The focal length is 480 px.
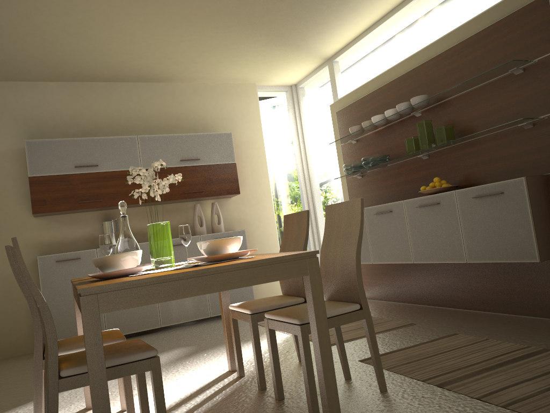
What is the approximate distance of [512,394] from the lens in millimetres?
2198

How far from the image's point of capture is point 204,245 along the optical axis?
7.62 feet

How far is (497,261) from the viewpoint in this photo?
3.43 metres

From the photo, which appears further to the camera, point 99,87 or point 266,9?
point 99,87

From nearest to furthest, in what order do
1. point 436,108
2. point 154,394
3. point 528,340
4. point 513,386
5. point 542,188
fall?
point 154,394, point 513,386, point 528,340, point 542,188, point 436,108

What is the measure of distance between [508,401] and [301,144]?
5045 millimetres

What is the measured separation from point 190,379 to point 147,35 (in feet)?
10.7

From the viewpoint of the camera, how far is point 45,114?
17.8ft

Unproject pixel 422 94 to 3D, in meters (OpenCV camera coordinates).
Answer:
(1.37, -1.04, 4.40)

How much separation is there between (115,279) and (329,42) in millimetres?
4279

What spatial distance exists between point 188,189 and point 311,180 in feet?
6.23

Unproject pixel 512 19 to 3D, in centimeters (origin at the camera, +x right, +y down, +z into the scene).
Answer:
(175, -138, 350)

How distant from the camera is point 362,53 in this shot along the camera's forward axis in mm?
5414

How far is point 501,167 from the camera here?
146 inches

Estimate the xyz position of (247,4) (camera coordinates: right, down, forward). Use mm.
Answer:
(-247, -1836, 4336)

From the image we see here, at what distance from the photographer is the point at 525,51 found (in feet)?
11.3

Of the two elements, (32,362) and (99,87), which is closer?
(32,362)

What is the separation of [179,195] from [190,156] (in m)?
0.49

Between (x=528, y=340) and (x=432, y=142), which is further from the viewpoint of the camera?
(x=432, y=142)

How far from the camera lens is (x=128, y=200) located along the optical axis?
17.6 ft

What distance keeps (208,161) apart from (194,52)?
1.27 metres

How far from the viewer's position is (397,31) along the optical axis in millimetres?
4854

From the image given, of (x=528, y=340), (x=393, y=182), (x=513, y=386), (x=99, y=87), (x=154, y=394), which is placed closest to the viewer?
(x=154, y=394)
